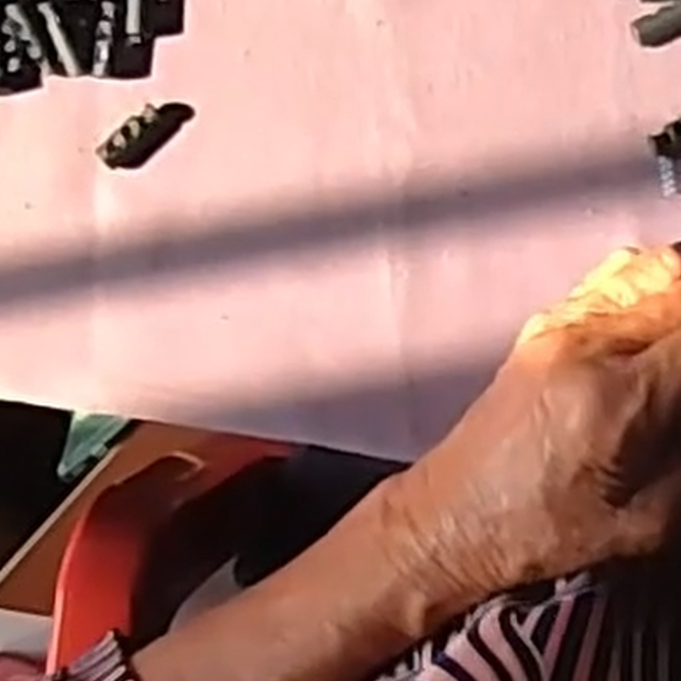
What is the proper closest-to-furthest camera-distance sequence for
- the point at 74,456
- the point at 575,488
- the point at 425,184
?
the point at 575,488 → the point at 425,184 → the point at 74,456

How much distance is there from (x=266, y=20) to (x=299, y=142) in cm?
4.2

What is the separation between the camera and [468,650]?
306 millimetres

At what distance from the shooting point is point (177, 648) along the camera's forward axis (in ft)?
1.255

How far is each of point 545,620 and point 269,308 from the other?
14.6 centimetres

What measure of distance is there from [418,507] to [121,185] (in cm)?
14.6

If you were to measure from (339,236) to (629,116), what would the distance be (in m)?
0.102

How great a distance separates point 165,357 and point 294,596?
0.297ft

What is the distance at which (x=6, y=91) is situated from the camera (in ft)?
1.365

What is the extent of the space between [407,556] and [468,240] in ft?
0.348

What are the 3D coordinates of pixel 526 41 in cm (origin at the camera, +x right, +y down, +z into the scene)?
(6.0, -9.7, 39.5)

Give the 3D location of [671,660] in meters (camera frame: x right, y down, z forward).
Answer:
(0.089, 0.087, 0.325)

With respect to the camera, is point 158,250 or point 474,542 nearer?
point 474,542

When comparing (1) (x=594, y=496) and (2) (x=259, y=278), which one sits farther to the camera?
(2) (x=259, y=278)

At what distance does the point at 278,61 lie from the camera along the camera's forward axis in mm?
408

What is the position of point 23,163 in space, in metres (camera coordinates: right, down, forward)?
(-0.105, -0.059, 0.419)

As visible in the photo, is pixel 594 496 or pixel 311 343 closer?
pixel 594 496

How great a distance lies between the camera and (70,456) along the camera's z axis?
786 mm

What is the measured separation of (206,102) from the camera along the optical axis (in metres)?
0.412

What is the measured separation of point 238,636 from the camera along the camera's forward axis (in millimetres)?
378

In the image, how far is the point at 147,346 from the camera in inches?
16.18

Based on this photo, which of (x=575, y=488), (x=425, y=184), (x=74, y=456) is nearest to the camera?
(x=575, y=488)

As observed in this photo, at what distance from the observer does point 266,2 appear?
0.408 meters
